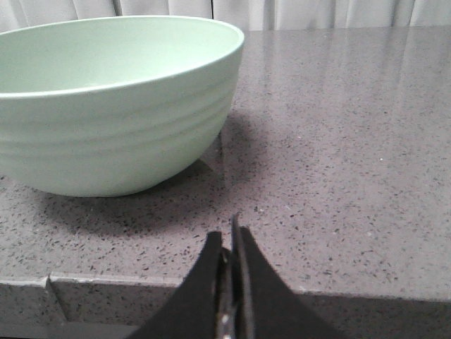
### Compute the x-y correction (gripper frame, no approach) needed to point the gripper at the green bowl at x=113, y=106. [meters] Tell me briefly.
Move 0.055 m to the left and 0.038 m up.

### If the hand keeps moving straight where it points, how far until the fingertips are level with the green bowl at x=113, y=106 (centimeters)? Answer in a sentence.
The green bowl at x=113, y=106 lies ahead of the gripper tips, along the gripper axis, by 6.2 cm.

